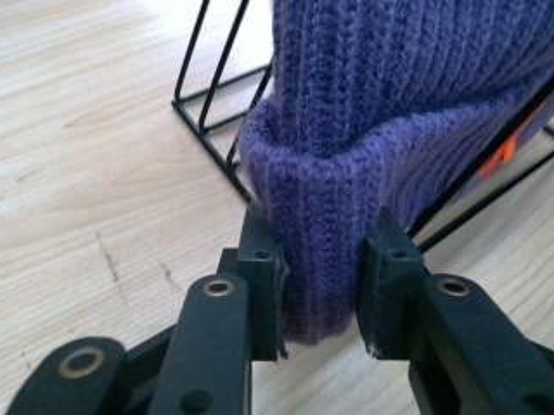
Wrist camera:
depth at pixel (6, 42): 26.0 cm
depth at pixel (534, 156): 22.6 cm
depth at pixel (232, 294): 6.8 cm
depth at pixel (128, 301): 16.6 cm
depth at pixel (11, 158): 20.6 cm
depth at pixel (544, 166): 22.1 cm
